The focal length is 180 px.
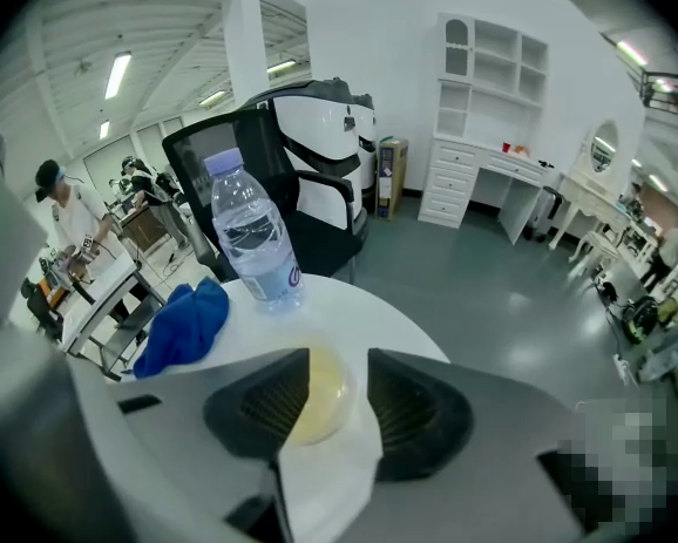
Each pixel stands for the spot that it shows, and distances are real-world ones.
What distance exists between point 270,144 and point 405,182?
1662mm

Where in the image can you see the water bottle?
(250,239)

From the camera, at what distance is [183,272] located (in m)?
1.55

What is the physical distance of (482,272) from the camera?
108.3cm

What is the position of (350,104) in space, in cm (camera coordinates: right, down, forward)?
(6.0, -88.8, 71.8)

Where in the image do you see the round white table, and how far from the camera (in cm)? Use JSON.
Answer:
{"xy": [354, 310], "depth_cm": 22.6}

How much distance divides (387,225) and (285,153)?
42.32 inches

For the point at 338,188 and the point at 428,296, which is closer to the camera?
the point at 338,188

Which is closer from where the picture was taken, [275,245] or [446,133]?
[275,245]

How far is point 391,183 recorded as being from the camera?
1.31m

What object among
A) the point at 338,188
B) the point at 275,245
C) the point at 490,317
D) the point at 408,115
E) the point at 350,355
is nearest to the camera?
the point at 275,245

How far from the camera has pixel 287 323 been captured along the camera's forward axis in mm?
219

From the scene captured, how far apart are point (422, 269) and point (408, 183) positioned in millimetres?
1223

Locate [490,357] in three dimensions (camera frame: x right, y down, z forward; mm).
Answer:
(801, 465, 717)

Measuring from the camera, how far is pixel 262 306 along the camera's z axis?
24.0cm

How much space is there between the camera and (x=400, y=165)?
1.34 meters

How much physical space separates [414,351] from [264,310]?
0.655ft

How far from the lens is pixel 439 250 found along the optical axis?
1261mm

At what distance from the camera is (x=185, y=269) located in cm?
158.8
